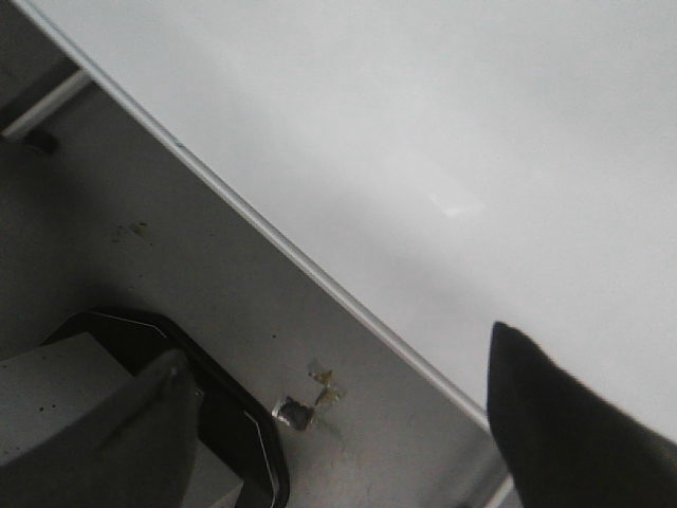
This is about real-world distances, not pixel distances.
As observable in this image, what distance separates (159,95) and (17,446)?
0.423 meters

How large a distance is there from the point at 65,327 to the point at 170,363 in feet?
3.196

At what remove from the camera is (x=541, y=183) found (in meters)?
0.304

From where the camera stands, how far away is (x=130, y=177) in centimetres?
118.5

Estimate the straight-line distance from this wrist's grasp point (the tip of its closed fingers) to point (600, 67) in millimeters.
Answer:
226

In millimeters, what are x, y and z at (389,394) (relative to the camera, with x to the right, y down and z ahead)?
(112, 314, 1077)

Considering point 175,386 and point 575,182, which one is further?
point 575,182

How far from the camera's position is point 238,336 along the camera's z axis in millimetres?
1101

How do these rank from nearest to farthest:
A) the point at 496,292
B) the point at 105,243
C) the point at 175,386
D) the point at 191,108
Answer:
the point at 175,386, the point at 496,292, the point at 191,108, the point at 105,243

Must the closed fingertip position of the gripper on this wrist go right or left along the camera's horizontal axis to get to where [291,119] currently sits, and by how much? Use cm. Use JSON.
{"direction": "left", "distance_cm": 3.5}

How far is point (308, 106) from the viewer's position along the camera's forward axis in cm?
37.2

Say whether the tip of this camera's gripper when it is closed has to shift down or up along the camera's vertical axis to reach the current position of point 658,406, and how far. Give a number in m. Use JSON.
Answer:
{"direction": "down", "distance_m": 0.073}

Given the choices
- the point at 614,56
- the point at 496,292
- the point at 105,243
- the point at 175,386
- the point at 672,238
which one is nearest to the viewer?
the point at 175,386

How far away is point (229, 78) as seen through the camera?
402 mm

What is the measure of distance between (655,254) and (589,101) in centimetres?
9.3

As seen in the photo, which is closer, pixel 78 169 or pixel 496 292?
pixel 496 292

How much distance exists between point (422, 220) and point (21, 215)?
3.543ft

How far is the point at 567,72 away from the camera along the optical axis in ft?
0.885

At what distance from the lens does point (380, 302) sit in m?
0.428

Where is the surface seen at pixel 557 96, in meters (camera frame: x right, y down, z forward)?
(0.118, -0.077, 0.277)

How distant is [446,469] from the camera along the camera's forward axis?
1.045 m

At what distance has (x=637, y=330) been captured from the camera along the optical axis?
31.6 centimetres

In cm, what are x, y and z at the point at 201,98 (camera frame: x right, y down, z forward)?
(-11.0, -11.8, 43.0)

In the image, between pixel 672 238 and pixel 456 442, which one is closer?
pixel 672 238

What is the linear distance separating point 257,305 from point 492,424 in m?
1.028

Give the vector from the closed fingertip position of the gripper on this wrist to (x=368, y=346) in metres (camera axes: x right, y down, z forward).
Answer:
(0.067, 0.189, 0.983)

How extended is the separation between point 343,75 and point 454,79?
0.252 ft
